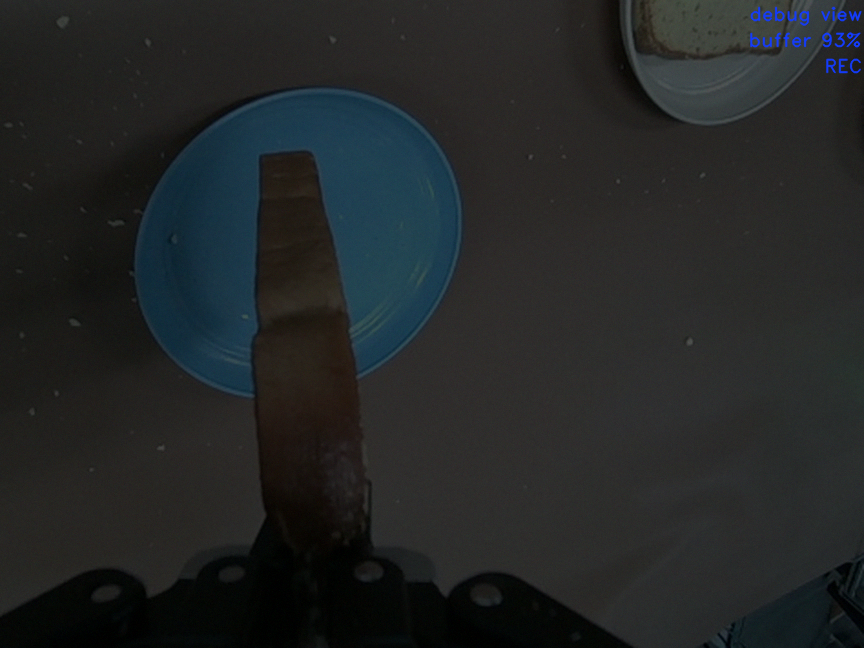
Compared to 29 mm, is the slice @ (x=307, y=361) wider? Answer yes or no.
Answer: no
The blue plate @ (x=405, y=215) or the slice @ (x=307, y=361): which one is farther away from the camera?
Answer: the blue plate
